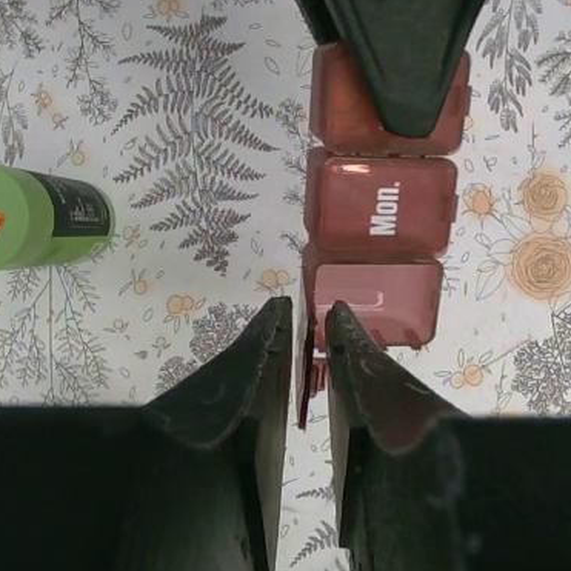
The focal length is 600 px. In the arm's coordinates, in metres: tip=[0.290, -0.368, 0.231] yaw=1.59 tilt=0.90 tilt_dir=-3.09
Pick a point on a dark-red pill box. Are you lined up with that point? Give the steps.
Dark-red pill box: at (377, 190)
Going straight down, the gripper lands at: (309, 307)
Gap right in the picture ≈ 0.019 m
Gap up in the picture ≈ 0.032 m
Picture right, in the arm's axes = (cos(yaw), sin(yaw)) = (cos(1.59), sin(1.59)) = (-0.019, 1.000)
Picture up, in the arm's axes = (-sin(yaw), cos(yaw)) = (-1.000, -0.019)
Move = gap right × picture right + gap up × picture up = 0.019 × (-0.019, 1.000) + 0.032 × (-1.000, -0.019) = (-0.032, 0.018) m
Target = tip + move = (0.290, -0.368) + (-0.032, 0.018) = (0.258, -0.350) m
Length of the move = √((-0.032)² + 0.018²) = 0.037 m
Lined up (within 0.02 m)? 0.037 ≥ 0.02, so no
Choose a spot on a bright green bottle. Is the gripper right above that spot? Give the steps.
Bright green bottle: at (13, 219)
Going straight down, the gripper lands at: (309, 307)
Gap right in the picture ≈ -0.134 m
Gap up in the picture ≈ 0.030 m
Picture right, in the arm's axes = (cos(yaw), sin(yaw)) = (cos(1.59), sin(1.59)) = (-0.019, 1.000)
Picture up, in the arm's axes = (-sin(yaw), cos(yaw)) = (-1.000, -0.019)
Move = gap right × picture right + gap up × picture up = -0.134 × (-0.019, 1.000) + 0.030 × (-1.000, -0.019) = (-0.027, -0.135) m
Target = tip + move = (0.290, -0.368) + (-0.027, -0.135) = (0.263, -0.503) m
Length of the move = √((-0.027)² + (-0.135)²) = 0.138 m
Lined up (within 0.02 m)? 0.138 ≥ 0.02, so no
